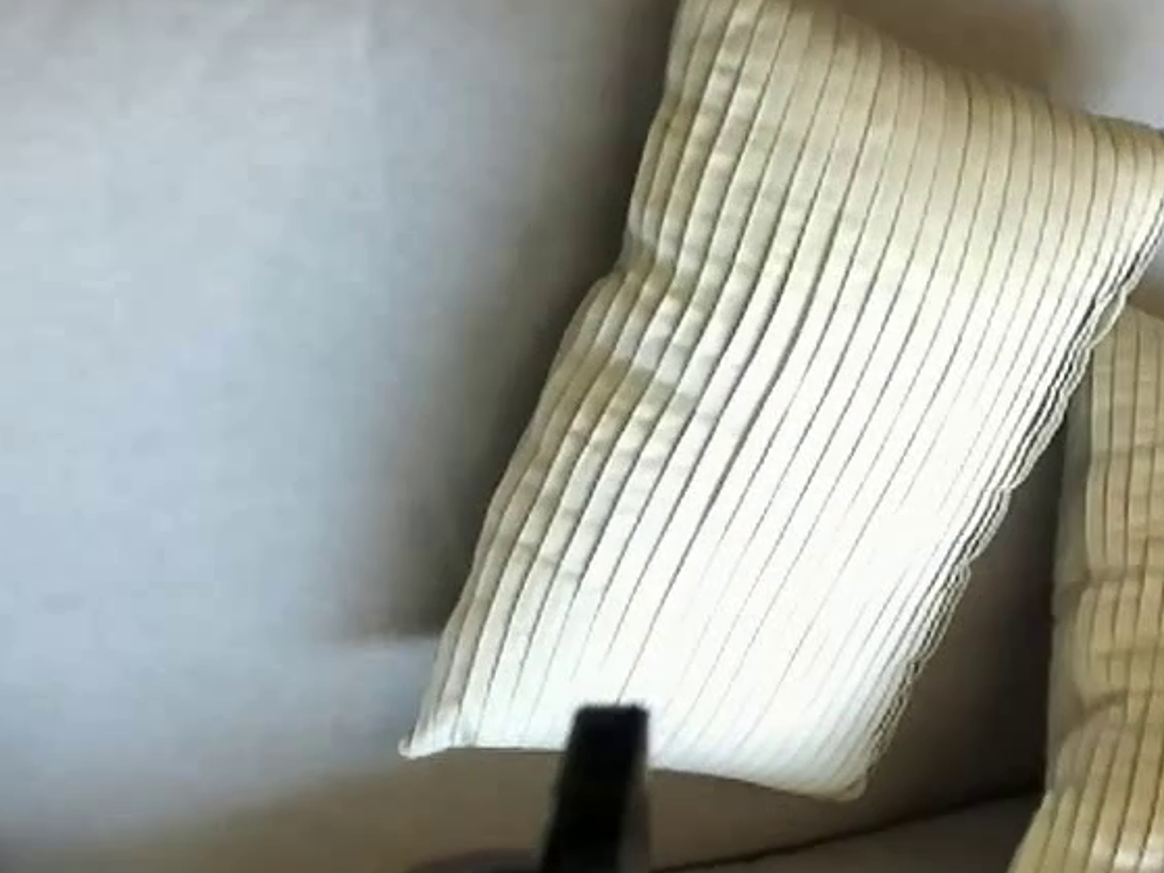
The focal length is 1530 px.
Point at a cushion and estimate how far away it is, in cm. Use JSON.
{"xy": [892, 221], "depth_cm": 75.0}
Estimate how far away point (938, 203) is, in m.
0.756
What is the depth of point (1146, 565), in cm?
87.4
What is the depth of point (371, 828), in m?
0.893
